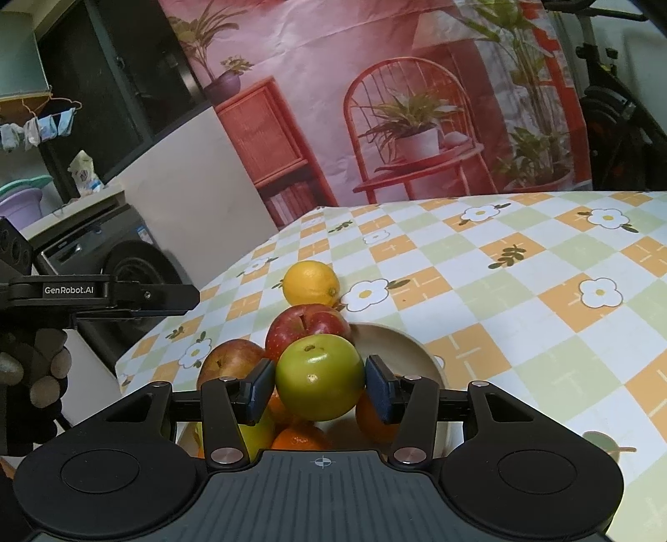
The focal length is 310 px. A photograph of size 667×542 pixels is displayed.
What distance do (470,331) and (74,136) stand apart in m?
2.018

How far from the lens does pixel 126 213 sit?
1.211 m

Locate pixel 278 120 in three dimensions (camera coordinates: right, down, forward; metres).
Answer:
(-0.123, -0.518, 0.837)

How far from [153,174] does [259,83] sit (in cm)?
73.3

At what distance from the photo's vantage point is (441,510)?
0.040 m

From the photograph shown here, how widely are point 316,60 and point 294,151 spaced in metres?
0.304

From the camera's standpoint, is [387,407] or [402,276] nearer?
[387,407]

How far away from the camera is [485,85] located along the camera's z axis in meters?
0.735

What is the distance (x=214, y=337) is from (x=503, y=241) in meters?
0.381

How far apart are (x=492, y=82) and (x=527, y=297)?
3.098ft

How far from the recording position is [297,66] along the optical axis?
752 millimetres

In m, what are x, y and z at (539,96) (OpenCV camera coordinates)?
(0.769, -0.681, 0.713)

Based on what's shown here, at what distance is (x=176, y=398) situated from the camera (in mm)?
89

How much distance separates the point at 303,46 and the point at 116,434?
1014 mm

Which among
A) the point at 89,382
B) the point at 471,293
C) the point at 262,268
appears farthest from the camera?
the point at 89,382

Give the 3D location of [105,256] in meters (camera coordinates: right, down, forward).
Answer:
(-0.822, -0.134, 0.990)

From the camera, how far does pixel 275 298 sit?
0.422 meters

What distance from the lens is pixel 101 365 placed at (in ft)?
2.966

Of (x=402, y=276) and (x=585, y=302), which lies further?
(x=402, y=276)

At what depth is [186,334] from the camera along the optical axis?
1.493 ft

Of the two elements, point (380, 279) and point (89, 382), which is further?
point (89, 382)

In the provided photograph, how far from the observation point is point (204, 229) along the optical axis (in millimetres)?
1338

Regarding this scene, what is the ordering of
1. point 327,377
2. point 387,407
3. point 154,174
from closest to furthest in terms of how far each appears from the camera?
point 387,407 < point 327,377 < point 154,174
